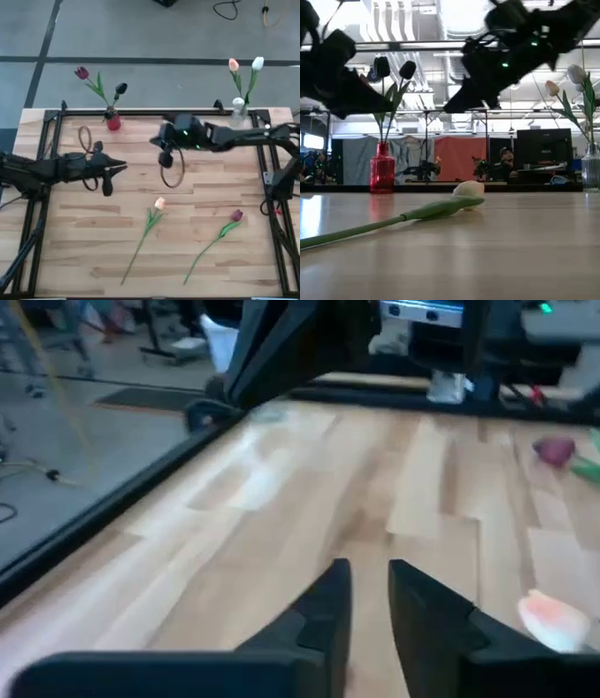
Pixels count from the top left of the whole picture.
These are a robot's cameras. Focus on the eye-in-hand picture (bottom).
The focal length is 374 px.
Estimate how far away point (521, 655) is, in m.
0.056
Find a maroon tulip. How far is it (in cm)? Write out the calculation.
Location: (555, 449)
Edge pixels: (553, 436), (553, 466)
Size in the image = 466 - 436 = 30 px
Physical size ≈ 3.9 cm
Distance from the camera = focal length × physical size / size in the image = 374 × 3.9 / 30 = 48.6 cm
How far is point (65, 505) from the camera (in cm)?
186.3
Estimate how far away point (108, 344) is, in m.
4.638
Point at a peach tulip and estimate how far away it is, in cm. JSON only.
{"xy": [555, 619], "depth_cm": 24.1}
